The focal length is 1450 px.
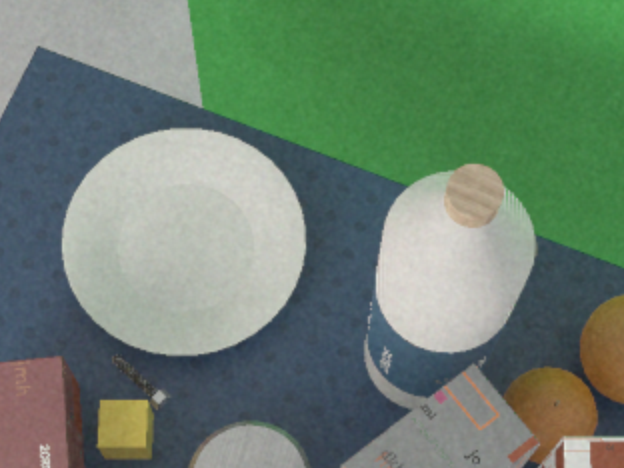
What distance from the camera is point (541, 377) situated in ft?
3.215

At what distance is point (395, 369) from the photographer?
955 mm

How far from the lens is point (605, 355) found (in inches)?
38.56

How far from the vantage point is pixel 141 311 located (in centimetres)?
104.2

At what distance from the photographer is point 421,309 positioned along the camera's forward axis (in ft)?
2.685

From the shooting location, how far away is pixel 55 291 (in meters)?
1.056

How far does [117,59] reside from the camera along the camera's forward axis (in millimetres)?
2124

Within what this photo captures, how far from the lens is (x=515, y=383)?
39.00 inches
